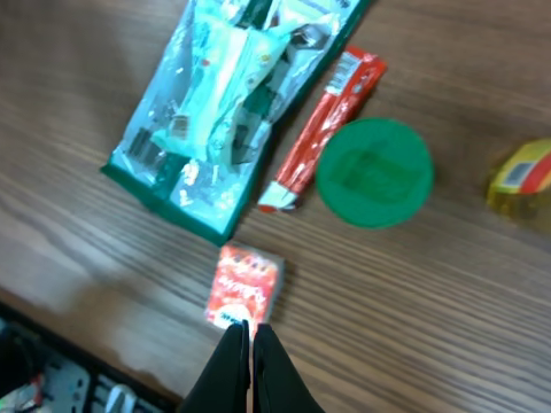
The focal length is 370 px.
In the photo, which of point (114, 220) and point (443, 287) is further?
point (114, 220)

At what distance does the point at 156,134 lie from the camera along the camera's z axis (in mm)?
304

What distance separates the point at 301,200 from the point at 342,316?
0.346 feet

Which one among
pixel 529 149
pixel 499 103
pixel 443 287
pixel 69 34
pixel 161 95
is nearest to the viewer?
pixel 529 149

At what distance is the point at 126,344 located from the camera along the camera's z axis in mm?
385

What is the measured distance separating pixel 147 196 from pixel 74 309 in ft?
0.565

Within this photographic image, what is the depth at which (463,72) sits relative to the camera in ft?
0.925

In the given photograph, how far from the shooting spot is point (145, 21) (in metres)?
0.342

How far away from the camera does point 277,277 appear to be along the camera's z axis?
0.309 metres

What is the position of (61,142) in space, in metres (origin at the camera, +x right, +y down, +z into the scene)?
(-0.228, -0.068, 0.380)

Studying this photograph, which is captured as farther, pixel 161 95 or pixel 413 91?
pixel 161 95

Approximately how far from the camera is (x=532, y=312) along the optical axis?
0.286m

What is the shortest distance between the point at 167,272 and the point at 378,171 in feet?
0.773

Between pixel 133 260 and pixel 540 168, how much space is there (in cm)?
33.9

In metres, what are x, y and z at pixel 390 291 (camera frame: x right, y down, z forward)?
(0.093, 0.070, 0.311)

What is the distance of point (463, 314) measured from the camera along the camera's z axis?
0.298 meters

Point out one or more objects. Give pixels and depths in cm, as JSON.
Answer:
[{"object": "green lid", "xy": [372, 172], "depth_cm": 22.4}, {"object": "red box", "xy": [245, 286], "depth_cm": 31.6}]

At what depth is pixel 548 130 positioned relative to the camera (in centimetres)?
27.2
